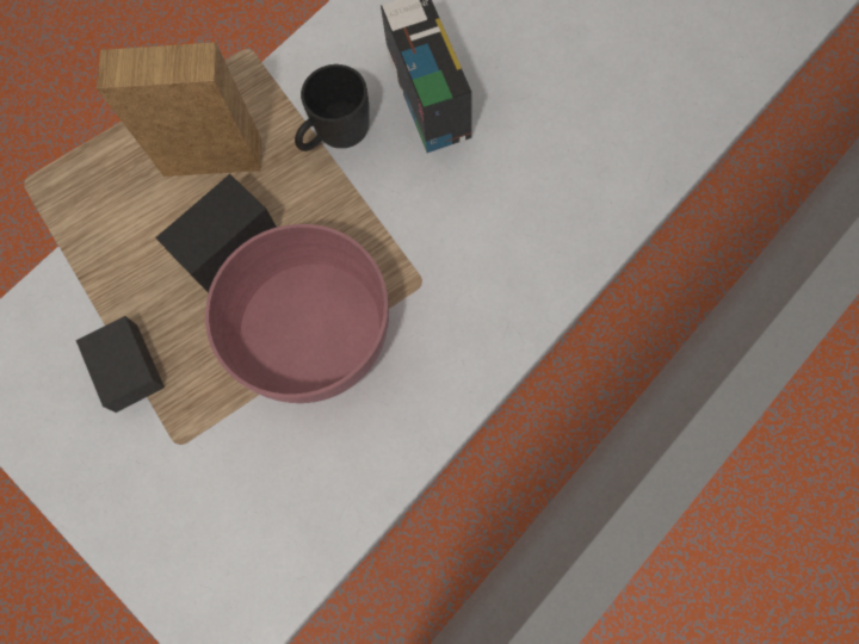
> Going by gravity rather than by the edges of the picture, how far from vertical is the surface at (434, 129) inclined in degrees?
About 0 deg
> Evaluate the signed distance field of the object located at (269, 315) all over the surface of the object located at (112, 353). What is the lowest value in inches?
About 3 inches
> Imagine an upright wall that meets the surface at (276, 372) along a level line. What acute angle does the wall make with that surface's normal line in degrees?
About 0 deg
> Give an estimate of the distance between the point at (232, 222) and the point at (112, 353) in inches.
About 8 inches
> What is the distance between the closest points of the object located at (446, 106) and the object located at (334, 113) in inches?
About 2 inches
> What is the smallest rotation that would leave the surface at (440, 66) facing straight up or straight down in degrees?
About 0 deg
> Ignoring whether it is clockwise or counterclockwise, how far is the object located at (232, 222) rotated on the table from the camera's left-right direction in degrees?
About 45 deg
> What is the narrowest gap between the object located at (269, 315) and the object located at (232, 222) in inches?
About 1 inch
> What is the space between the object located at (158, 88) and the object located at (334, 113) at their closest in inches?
About 2 inches
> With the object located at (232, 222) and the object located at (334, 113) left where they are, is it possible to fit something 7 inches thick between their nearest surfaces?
No
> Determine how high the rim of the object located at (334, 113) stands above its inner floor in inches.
About 3 inches
